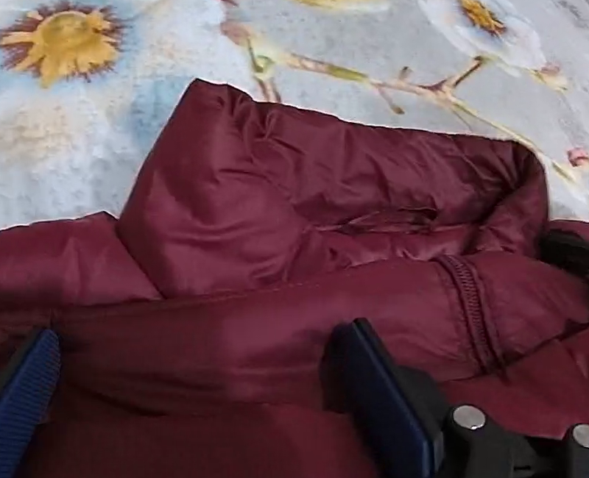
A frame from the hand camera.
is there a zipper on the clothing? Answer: yes, there's a zipper visible on it.
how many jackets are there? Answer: just one
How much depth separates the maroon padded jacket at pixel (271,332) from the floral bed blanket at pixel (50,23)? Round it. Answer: Roughly 0.08 metres.
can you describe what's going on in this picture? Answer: a maroon padded jacket is lying on a light fabric printed with flowers and branches. its collar is at the top, and the gripper's dark fingers with blue pads reach in from the bottom of the view.
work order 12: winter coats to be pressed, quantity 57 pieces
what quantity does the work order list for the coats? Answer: 57 pieces
